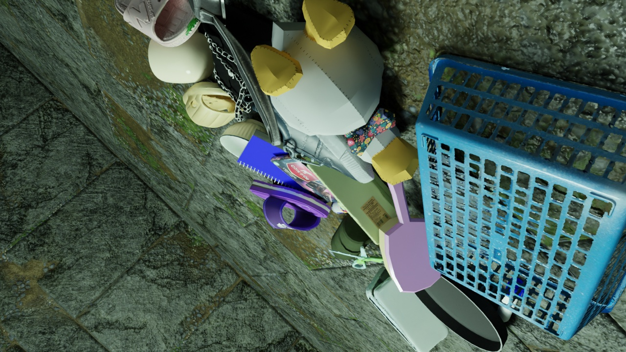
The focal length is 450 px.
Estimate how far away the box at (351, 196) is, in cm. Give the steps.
Edges: (307, 165), (378, 244)
True size across the view ≈ 18.7 cm
Apparent size = sqrt((378 - 307)^2 + (244 - 165)^2) = 106 px
Distance from the camera = focal length * true size / apparent size = 450 * 18.7 / 106 = 79.4 cm
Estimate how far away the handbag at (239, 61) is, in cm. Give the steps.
Edges: (208, 0), (265, 124)
True size across the view ≈ 21.8 cm
Apparent size = sqrt((265 - 208)^2 + (124 - 0)^2) = 136 px
Distance from the camera = focal length * true size / apparent size = 450 * 21.8 / 136 = 72.1 cm
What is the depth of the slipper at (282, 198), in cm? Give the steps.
Edges: (250, 190), (330, 209)
True size across the view ≈ 18.1 cm
Apparent size = sqrt((330 - 250)^2 + (209 - 190)^2) = 82 px
Distance from the camera = focal length * true size / apparent size = 450 * 18.1 / 82 = 99.3 cm
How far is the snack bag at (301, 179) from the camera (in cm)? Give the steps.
Edges: (279, 155), (335, 201)
True size across the view ≈ 13.6 cm
Apparent size = sqrt((335 - 279)^2 + (201 - 155)^2) = 72 px
Distance from the camera = focal length * true size / apparent size = 450 * 13.6 / 72 = 85.0 cm
